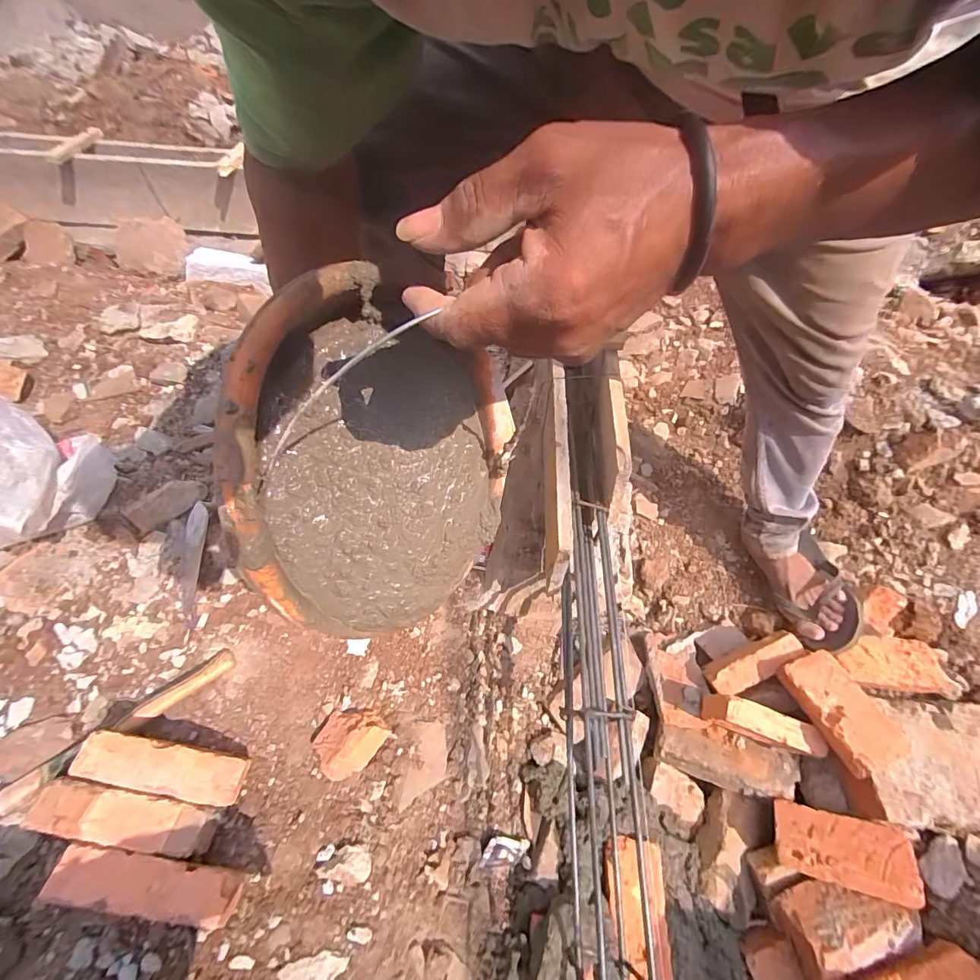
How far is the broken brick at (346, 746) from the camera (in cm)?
56.8
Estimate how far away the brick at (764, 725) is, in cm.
70.7
